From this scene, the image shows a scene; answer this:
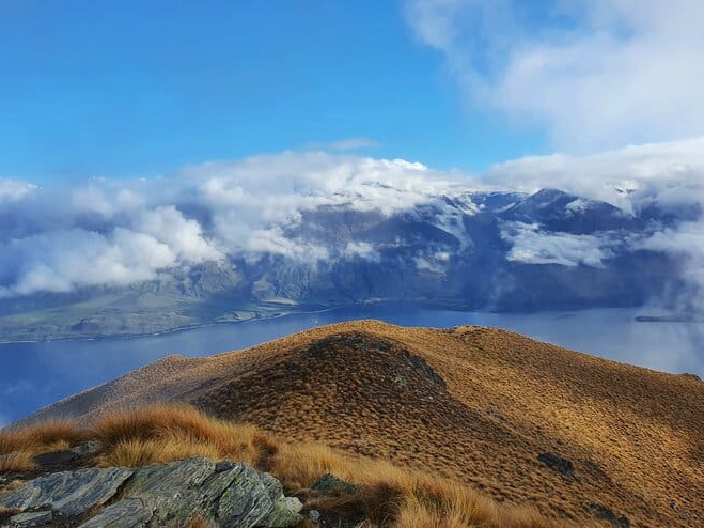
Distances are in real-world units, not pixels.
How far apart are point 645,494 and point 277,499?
52.8ft

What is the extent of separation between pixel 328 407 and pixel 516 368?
49.3 feet

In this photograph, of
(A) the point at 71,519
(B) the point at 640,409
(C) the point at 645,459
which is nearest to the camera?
(A) the point at 71,519

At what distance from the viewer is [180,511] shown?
675cm

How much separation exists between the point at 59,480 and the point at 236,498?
9.40 ft

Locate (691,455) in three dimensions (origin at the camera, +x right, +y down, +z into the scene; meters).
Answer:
(16.57, 9.42, 23.59)

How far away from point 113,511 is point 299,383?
13.5 m

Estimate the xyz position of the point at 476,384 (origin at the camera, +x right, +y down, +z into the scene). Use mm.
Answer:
(6024, 5865, 23171)

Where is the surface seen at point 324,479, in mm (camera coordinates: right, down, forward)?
(-530, 4092, 9013)

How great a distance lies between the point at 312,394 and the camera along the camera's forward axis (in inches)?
743

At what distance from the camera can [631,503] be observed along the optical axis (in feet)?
52.7

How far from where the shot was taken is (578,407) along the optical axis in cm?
2492

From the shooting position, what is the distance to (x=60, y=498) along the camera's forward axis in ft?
22.7

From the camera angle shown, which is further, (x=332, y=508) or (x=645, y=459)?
(x=645, y=459)

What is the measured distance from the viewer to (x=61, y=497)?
22.9 feet

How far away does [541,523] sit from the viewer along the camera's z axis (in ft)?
27.3

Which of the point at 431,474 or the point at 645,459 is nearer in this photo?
the point at 431,474

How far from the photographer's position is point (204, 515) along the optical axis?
271 inches

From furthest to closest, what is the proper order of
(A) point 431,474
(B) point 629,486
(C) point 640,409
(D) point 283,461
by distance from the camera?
(C) point 640,409 > (B) point 629,486 > (A) point 431,474 > (D) point 283,461

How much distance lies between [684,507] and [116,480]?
19.8m

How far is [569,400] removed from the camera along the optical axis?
84.1 ft

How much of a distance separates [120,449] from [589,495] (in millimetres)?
14057

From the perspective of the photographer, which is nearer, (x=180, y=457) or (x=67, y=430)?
(x=180, y=457)
